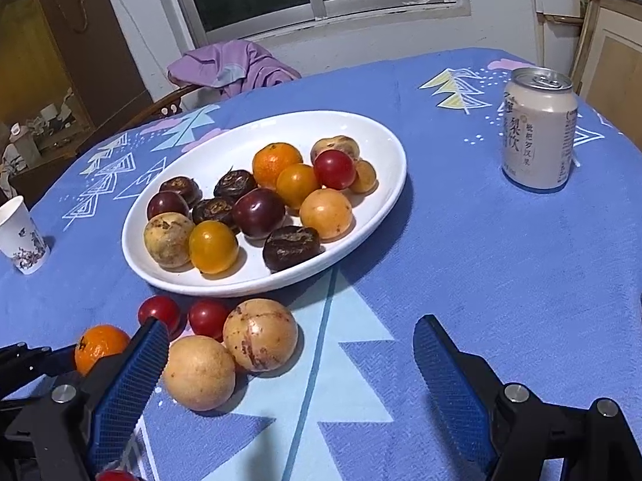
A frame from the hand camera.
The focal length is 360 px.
breadth of the red tomato @ (334,166): 0.033 m
sensor-to-red tomato @ (334,166) distance: 0.263 m
lens-to-can distance: 0.202 m
